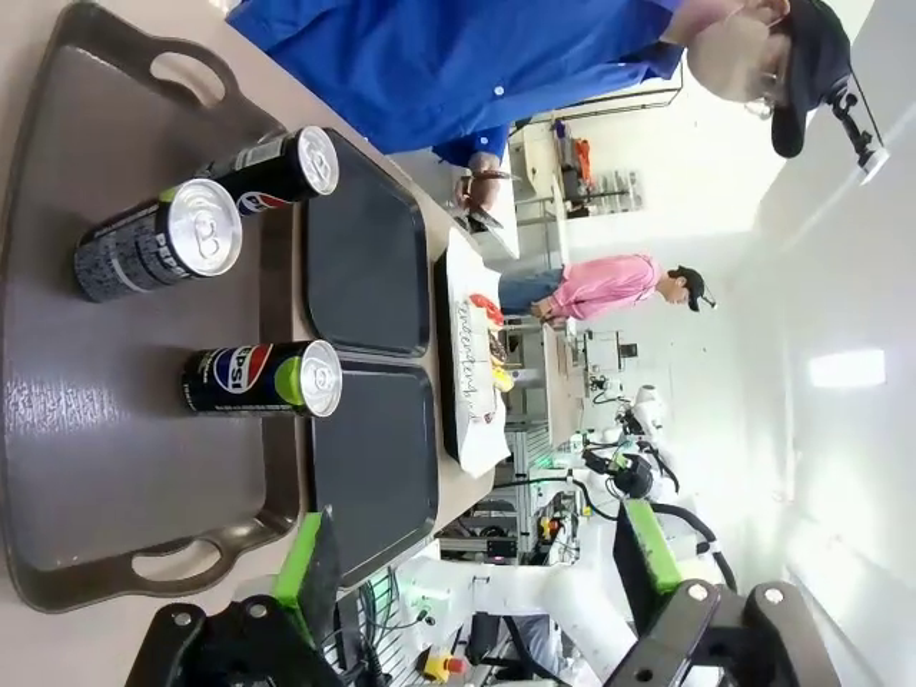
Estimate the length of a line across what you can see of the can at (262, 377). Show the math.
Real size ~ 4.5 cm
Edge pixels: (262, 344), (262, 411)
Size in the image = 411 - 344 = 67 px
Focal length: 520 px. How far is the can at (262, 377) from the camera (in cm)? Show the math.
Depth = focal length * real size / size in the image = 520 * 4.5 / 67 = 34.9 cm
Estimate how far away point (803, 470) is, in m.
2.821
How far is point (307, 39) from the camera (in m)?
0.542
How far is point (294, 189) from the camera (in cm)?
33.7
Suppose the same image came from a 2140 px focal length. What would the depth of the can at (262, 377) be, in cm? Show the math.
Depth = focal length * real size / size in the image = 2140 * 4.5 / 67 = 143.7 cm
